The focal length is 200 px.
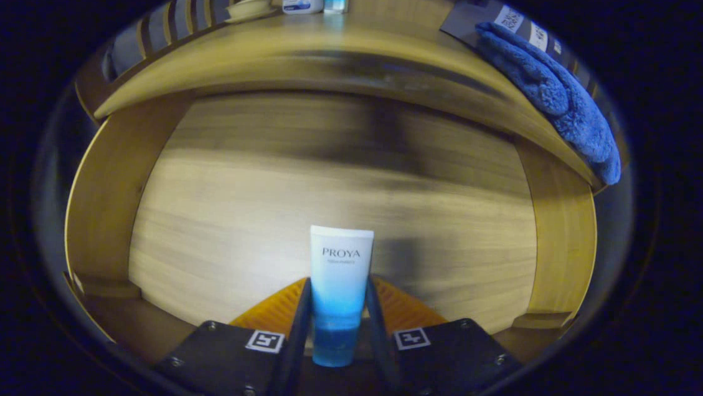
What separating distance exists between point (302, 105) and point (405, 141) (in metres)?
0.119

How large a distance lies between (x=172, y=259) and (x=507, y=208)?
1.207 feet

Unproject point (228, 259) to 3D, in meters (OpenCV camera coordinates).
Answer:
(-0.107, 0.061, 0.148)

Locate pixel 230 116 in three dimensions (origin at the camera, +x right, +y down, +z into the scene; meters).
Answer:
(-0.141, -0.112, 0.191)

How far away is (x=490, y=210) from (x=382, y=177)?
0.401ft

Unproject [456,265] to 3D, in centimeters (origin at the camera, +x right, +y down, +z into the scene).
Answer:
(9.6, 6.9, 15.8)

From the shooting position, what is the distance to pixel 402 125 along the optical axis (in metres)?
0.198

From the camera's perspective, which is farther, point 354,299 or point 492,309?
point 492,309

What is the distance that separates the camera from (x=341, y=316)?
115 millimetres

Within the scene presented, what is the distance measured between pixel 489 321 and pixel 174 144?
446mm

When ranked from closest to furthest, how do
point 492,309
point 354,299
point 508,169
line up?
point 354,299 → point 492,309 → point 508,169

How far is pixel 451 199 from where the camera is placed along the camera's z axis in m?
0.177

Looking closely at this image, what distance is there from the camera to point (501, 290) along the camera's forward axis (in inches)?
5.97

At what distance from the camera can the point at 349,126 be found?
193 millimetres

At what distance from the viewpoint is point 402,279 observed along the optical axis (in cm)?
15.3

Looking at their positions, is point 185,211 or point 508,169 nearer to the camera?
point 185,211

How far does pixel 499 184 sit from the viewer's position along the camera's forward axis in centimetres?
18.7

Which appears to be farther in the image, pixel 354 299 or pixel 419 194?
pixel 419 194

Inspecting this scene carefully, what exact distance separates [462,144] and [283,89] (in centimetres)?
22.3

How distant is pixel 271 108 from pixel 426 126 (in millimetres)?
173

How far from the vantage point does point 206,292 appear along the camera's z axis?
0.443 ft

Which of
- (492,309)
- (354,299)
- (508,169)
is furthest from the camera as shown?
(508,169)

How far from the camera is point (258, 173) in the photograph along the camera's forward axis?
17.2 centimetres
